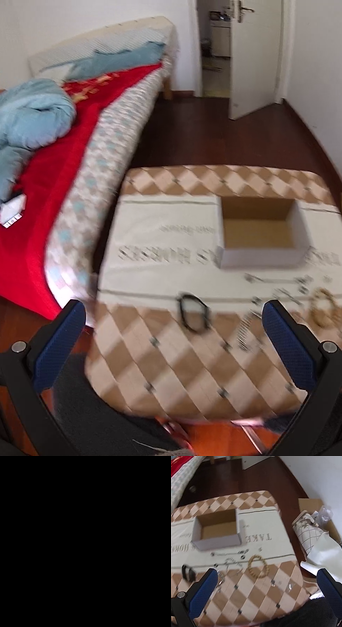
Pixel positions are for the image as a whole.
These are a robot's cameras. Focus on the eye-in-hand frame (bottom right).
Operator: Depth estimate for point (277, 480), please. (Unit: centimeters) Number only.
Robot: 140.9
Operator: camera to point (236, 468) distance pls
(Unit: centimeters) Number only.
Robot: 161.2
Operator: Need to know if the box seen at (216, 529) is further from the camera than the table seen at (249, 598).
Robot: Yes
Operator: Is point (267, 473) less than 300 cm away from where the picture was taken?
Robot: Yes
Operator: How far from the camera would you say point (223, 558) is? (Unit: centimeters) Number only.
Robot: 41.5
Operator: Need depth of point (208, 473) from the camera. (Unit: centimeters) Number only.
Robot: 159.0
